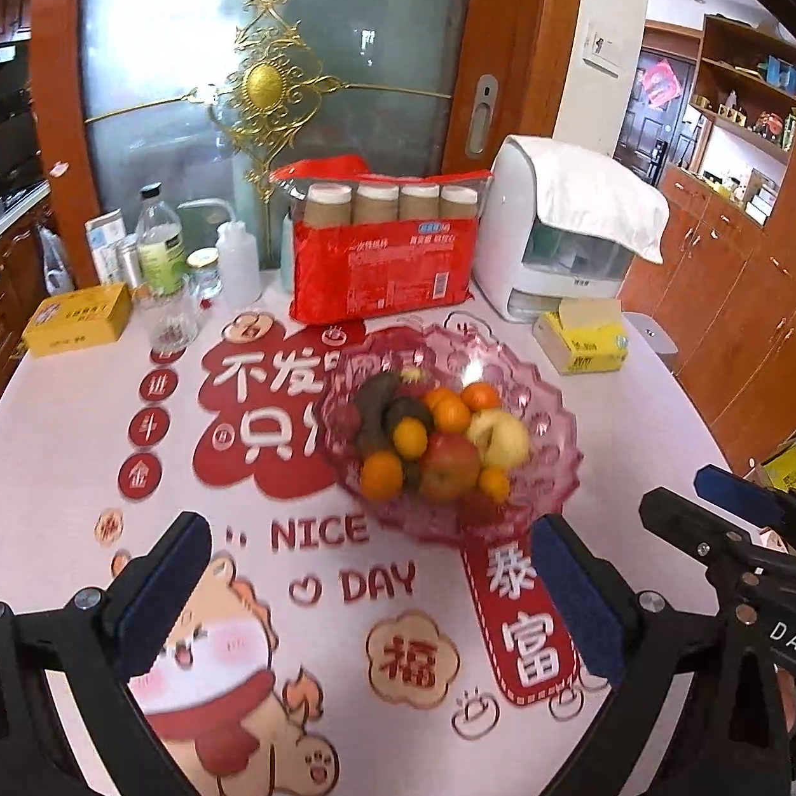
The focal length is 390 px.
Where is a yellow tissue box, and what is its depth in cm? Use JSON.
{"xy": [582, 339], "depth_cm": 50.4}
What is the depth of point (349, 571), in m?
0.328
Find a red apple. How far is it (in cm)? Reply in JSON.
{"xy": [451, 462], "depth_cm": 34.7}
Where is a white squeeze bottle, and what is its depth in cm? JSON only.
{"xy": [239, 252], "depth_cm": 50.6}
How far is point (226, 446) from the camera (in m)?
0.403
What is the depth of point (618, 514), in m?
0.381
